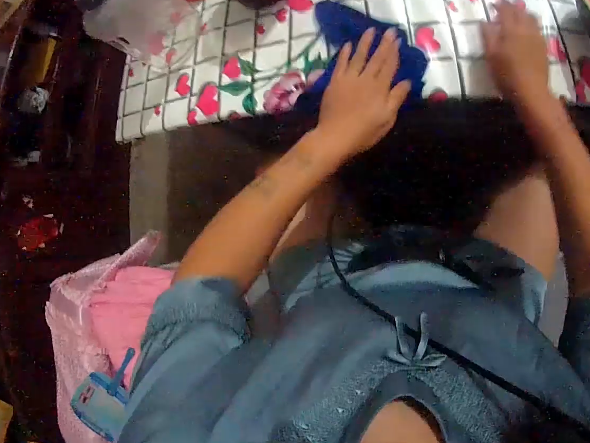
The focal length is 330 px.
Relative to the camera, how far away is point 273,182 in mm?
352

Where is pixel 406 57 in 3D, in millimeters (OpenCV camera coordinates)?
(143, -216, 371)

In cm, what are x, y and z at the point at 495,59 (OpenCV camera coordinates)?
(23.5, -19.4, 29.7)

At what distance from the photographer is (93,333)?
0.635 meters

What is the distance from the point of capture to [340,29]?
40.6cm

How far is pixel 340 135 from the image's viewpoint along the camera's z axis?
0.366 meters

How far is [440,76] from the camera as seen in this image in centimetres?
36.2

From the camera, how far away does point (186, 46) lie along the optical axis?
501 mm

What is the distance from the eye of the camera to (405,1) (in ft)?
1.241

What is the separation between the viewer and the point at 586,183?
0.235m

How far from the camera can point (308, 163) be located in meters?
0.357
